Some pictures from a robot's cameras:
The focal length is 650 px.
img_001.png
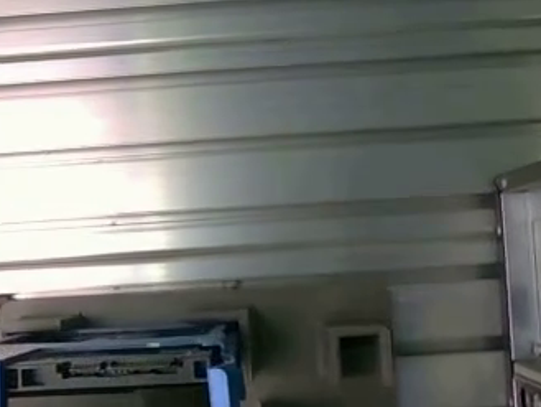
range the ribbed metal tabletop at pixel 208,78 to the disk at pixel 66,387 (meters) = 0.216
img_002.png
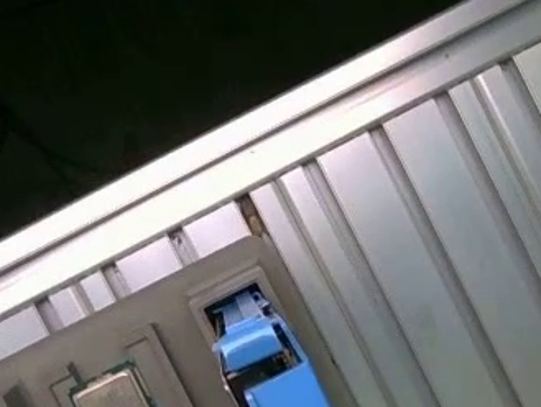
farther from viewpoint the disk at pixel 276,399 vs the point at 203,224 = point at 203,224
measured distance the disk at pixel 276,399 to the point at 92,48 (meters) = 1.080
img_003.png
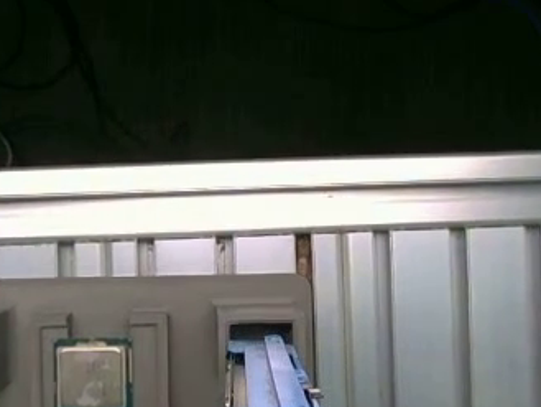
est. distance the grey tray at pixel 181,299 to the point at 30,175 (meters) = 0.098
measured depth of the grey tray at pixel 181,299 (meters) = 0.317
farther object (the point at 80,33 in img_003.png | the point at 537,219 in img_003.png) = point at 80,33 in img_003.png
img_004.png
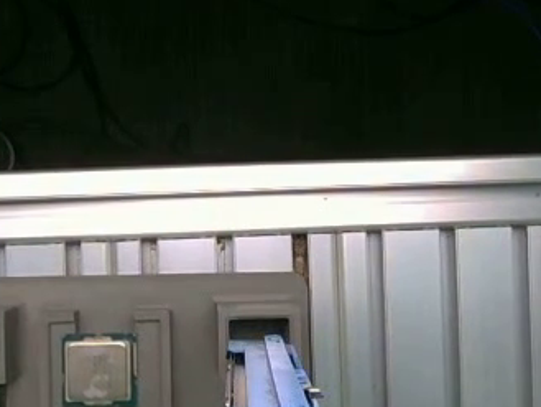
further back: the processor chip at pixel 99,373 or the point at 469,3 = point at 469,3
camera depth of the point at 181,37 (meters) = 1.188
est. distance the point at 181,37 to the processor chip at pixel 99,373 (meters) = 0.957
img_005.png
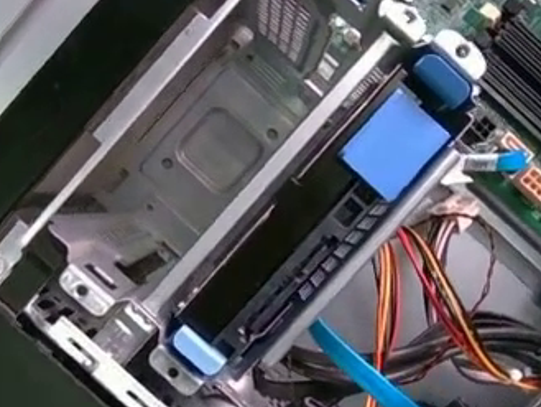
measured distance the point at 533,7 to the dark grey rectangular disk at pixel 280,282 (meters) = 0.223
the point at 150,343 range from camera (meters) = 0.192
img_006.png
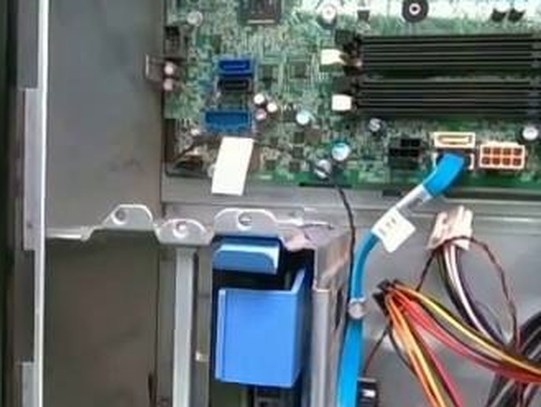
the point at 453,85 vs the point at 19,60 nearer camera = point at 19,60
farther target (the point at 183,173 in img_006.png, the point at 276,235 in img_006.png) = point at 183,173 in img_006.png
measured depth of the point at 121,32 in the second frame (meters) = 1.167
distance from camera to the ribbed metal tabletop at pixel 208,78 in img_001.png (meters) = 0.374
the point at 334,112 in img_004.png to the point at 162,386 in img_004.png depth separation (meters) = 0.891
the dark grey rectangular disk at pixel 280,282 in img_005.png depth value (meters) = 0.194
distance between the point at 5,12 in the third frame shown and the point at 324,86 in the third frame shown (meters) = 0.585
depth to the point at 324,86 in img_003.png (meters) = 1.184
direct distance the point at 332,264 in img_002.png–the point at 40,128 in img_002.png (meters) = 0.937
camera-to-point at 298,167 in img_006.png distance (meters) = 0.313
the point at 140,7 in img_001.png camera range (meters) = 0.376
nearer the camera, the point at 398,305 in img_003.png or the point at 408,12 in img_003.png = point at 398,305 in img_003.png
